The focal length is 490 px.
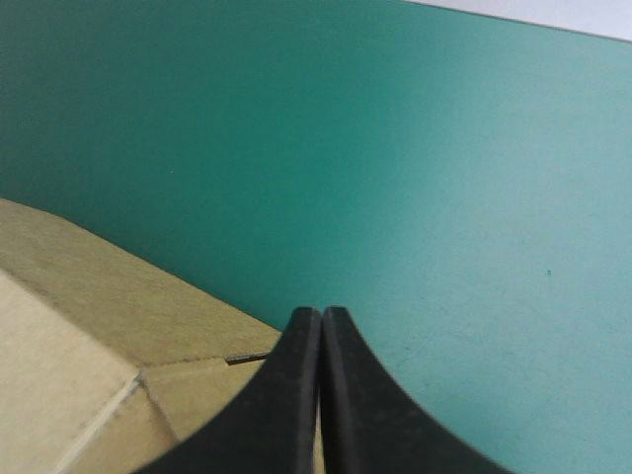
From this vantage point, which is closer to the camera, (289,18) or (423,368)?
(423,368)

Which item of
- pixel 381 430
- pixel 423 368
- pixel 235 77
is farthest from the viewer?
pixel 235 77

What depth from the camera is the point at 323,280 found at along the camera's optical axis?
403 millimetres

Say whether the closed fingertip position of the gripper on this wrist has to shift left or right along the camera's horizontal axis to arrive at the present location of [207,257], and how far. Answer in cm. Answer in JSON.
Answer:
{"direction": "left", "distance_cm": 9.7}

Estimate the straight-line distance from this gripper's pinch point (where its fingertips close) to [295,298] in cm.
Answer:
28.4

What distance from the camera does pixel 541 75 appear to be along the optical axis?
422 mm

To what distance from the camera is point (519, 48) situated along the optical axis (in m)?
0.44

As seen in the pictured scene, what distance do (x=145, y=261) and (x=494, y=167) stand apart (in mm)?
319

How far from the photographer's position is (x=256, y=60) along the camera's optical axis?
19.89 inches

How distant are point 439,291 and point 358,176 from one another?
12.2cm

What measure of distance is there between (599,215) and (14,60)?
0.65 meters

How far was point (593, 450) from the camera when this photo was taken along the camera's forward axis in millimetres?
314

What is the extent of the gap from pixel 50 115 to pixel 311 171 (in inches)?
12.53

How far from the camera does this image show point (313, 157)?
44.7 centimetres

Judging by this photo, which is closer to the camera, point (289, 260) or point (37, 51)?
point (289, 260)

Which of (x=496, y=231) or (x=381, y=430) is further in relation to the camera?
(x=496, y=231)

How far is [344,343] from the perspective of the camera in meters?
0.10

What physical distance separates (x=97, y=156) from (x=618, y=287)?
1.585ft

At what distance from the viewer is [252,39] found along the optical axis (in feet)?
1.69

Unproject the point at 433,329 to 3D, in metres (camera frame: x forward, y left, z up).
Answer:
(0.366, -0.088, -0.086)

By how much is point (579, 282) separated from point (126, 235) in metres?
0.39

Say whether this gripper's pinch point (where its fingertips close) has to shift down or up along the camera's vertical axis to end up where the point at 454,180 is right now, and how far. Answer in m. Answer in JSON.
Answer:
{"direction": "up", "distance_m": 0.060}

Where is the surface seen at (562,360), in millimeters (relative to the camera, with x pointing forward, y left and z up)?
(337, -169, -101)

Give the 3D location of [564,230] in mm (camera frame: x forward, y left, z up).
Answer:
(369, -187, -12)

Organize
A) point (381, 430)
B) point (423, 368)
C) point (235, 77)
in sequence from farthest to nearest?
point (235, 77) > point (423, 368) > point (381, 430)

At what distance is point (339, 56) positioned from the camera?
1.579 ft

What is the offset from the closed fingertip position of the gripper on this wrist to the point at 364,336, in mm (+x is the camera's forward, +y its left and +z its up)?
(256, -37, -62)
